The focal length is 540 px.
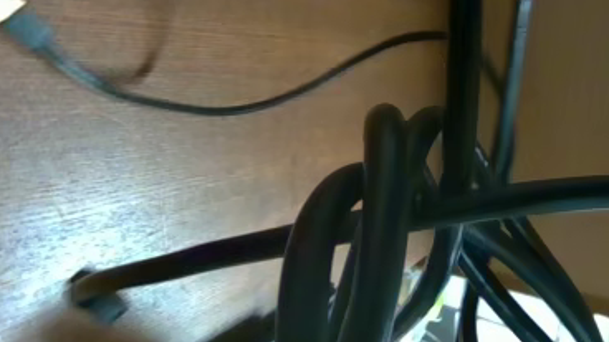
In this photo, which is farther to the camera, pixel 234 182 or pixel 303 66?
pixel 303 66

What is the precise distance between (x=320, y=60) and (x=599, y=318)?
576mm

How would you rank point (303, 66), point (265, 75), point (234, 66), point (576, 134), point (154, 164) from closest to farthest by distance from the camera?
1. point (154, 164)
2. point (234, 66)
3. point (265, 75)
4. point (303, 66)
5. point (576, 134)

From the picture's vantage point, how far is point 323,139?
521 mm

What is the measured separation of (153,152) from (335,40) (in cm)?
23.4

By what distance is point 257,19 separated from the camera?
41.9 cm

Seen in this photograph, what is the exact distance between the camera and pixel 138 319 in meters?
0.358

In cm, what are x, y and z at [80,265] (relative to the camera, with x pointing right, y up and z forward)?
(-13.1, -5.6, 31.7)

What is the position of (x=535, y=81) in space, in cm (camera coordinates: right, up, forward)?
(32.3, 12.5, 74.4)

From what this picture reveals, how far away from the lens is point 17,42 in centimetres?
27.5

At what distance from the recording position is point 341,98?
53.7cm

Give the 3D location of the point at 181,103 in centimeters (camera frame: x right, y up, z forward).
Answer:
(-8.2, 4.5, 36.6)

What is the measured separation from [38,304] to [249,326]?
0.200 meters

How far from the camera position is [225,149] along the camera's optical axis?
0.409m

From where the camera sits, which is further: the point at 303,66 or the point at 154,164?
the point at 303,66

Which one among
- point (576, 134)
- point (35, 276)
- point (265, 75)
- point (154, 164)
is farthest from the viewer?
point (576, 134)

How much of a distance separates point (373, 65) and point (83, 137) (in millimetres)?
352

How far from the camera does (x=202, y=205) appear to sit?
39.6cm

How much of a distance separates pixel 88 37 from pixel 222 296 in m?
0.218

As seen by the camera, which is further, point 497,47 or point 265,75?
point 497,47

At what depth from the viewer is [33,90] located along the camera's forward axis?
28.4 centimetres

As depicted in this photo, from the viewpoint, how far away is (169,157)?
36.4cm

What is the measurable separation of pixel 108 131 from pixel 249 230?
0.516ft
